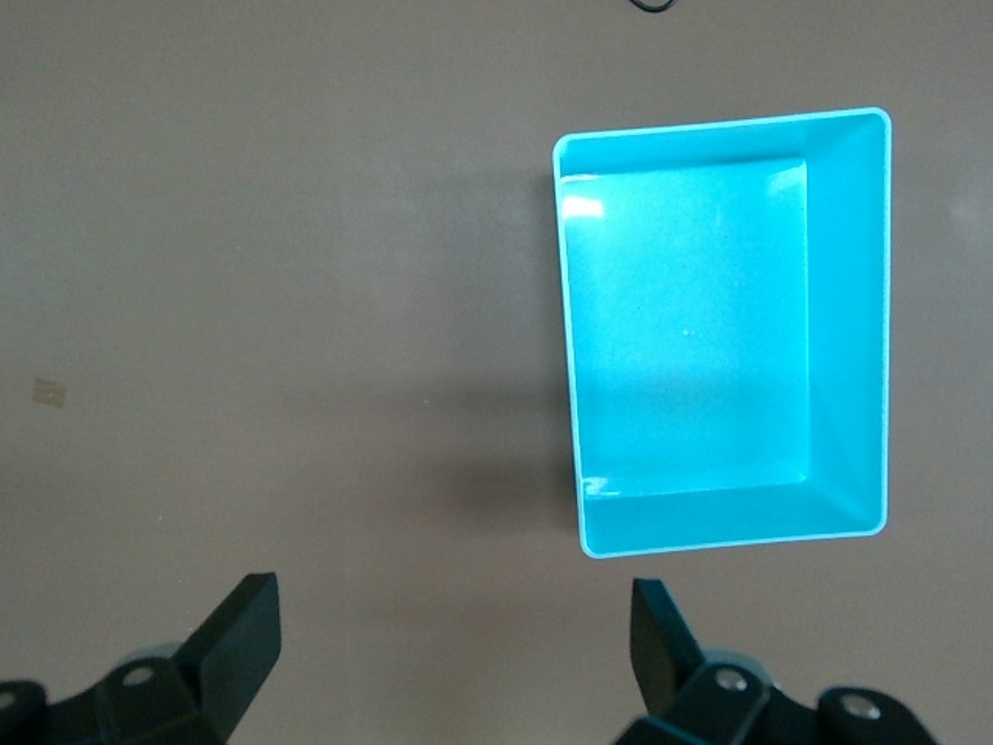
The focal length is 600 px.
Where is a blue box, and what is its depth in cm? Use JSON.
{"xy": [846, 311], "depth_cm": 48.6}
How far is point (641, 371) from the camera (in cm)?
54.5
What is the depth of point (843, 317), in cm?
49.1
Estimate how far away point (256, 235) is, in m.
0.530
